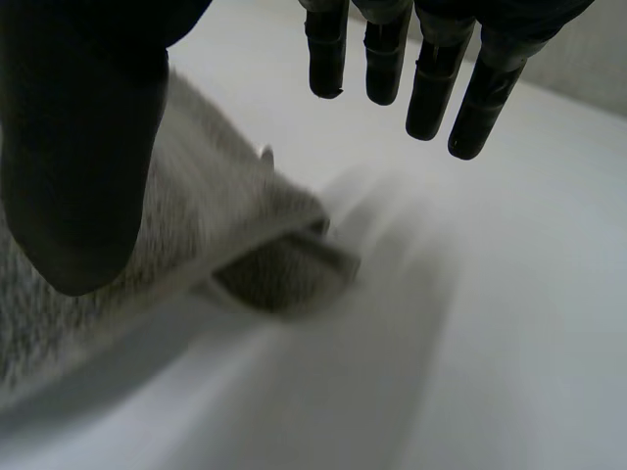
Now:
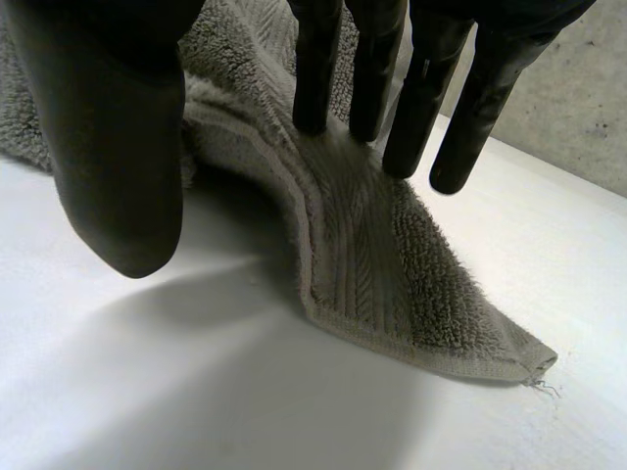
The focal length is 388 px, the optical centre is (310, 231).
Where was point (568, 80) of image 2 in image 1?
out of view
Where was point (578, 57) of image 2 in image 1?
out of view
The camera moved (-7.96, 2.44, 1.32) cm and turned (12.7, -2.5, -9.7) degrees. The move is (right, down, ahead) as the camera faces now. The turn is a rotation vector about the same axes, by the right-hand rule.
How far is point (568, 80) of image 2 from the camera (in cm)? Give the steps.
Same point in image 1: out of view, so can't triangulate
Depth by eye ≈ 56.6 cm
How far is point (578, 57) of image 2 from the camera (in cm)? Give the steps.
Same point in image 1: out of view, so can't triangulate
Depth by eye ≈ 55.2 cm
